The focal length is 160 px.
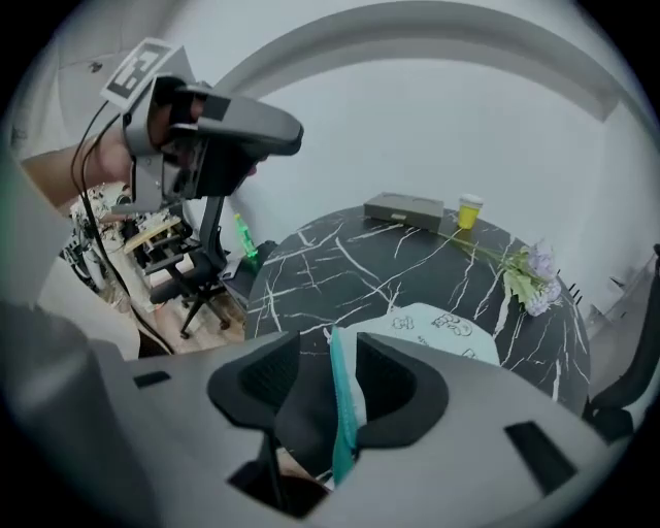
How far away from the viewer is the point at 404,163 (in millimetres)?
521

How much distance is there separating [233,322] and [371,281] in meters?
1.098

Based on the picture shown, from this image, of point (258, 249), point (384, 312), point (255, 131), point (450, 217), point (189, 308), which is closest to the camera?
point (255, 131)

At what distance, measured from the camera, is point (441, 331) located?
136 mm

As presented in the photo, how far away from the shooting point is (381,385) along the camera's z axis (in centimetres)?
7.5

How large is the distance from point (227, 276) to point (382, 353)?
0.812 meters

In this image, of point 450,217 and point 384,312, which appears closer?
point 384,312

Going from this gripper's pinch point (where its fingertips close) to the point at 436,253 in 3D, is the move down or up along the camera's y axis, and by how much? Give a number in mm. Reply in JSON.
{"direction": "up", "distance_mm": 66}

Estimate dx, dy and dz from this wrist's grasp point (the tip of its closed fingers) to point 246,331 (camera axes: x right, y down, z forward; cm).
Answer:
(-11.9, 5.8, 10.2)

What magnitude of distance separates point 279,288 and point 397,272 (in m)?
0.224

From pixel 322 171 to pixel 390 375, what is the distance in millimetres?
791

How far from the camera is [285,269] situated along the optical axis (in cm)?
32.4

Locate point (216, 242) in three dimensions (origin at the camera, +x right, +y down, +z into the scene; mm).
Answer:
(-766, -108, 913)

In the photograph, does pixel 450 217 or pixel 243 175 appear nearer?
pixel 243 175

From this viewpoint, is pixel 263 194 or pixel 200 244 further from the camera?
pixel 200 244

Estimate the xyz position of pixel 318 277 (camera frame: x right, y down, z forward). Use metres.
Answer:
(-0.022, 0.036, 0.294)

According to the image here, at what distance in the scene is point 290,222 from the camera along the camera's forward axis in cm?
97.3

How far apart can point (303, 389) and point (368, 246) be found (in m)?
0.306

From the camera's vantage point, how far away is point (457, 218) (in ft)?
1.537

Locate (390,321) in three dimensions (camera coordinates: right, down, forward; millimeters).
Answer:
(69, 71, 164)

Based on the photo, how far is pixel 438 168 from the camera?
0.473m

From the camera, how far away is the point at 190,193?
133 millimetres

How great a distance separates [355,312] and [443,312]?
120mm

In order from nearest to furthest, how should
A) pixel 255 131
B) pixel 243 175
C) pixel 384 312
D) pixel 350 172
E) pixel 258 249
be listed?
1. pixel 255 131
2. pixel 243 175
3. pixel 384 312
4. pixel 350 172
5. pixel 258 249

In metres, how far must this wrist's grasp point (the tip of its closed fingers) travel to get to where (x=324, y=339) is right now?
0.102

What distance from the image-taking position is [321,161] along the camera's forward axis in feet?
2.178

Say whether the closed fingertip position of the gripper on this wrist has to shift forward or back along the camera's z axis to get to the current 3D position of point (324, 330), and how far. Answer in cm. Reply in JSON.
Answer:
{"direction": "forward", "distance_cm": 9.8}
